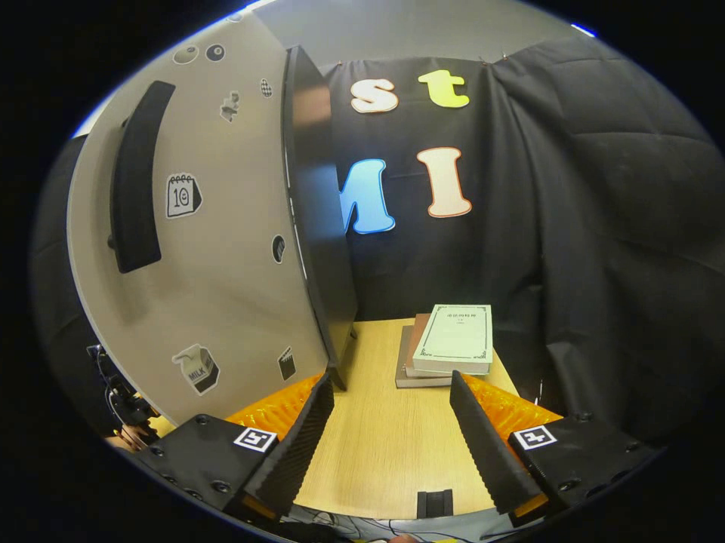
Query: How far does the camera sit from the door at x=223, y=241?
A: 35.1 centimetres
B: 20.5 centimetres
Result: B
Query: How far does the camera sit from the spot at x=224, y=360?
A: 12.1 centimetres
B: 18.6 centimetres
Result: B
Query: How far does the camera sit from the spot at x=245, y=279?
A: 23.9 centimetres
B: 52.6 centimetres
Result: A
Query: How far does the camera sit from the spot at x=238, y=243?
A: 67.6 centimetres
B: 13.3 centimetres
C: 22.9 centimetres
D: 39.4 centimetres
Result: C
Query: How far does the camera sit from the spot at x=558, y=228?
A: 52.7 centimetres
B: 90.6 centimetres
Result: A
